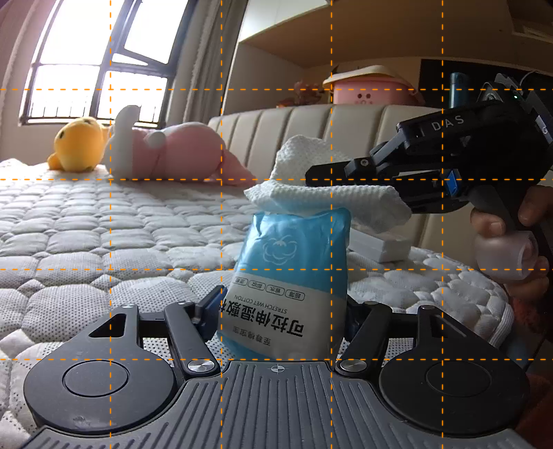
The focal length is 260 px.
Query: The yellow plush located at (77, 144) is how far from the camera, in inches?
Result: About 26.2 inches from the camera.
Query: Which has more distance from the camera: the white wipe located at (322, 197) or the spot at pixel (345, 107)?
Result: The spot at pixel (345, 107) is the more distant one.
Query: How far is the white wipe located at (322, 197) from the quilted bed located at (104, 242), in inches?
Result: Best guess: 10.4 inches.
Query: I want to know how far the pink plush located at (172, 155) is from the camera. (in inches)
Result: 28.1 inches.
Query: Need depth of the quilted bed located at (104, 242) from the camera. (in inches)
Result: Somewhere near 10.1 inches.
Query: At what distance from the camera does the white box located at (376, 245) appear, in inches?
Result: I'd estimate 13.4 inches.
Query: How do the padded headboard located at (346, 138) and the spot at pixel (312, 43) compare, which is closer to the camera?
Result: The padded headboard located at (346, 138) sits closer.
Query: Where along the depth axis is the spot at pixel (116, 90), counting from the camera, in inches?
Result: About 64.1 inches.
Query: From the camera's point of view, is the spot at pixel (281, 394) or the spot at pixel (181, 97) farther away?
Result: I'd go with the spot at pixel (181, 97).
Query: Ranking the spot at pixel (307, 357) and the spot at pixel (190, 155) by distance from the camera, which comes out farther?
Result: Probably the spot at pixel (190, 155).
